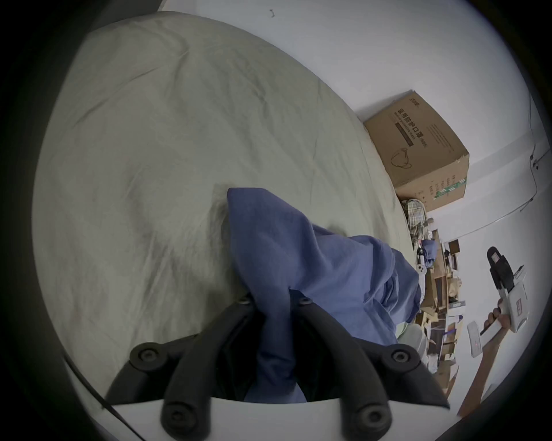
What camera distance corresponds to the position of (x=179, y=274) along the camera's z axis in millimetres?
82

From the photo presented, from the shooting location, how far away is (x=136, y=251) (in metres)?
0.069

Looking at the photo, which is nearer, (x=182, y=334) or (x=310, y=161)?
(x=182, y=334)

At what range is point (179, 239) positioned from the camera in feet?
0.288

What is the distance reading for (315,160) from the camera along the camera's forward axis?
219mm

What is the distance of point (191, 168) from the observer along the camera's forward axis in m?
0.105

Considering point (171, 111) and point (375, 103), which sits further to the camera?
point (375, 103)

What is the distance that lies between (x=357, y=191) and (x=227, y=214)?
0.856 feet

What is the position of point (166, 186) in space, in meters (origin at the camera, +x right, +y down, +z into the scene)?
(-0.072, -0.023, 0.091)

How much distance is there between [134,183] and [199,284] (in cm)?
7.7

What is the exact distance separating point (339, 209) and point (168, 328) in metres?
0.228

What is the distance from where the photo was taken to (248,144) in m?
0.148

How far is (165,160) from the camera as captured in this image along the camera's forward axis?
94 millimetres

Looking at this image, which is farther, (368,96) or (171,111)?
(368,96)

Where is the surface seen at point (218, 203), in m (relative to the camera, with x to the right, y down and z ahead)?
(-0.042, -0.013, 0.112)

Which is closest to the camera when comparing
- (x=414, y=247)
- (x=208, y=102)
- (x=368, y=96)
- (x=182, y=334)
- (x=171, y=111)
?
(x=182, y=334)

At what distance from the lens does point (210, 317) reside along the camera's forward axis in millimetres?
83

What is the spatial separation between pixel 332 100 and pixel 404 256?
0.674m

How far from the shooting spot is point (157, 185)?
0.285ft

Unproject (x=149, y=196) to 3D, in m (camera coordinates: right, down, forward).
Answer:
(-0.080, -0.016, 0.082)

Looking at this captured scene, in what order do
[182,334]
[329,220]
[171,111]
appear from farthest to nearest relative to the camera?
[329,220], [171,111], [182,334]

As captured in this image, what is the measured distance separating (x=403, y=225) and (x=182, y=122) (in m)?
0.780

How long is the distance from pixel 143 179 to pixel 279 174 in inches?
4.84
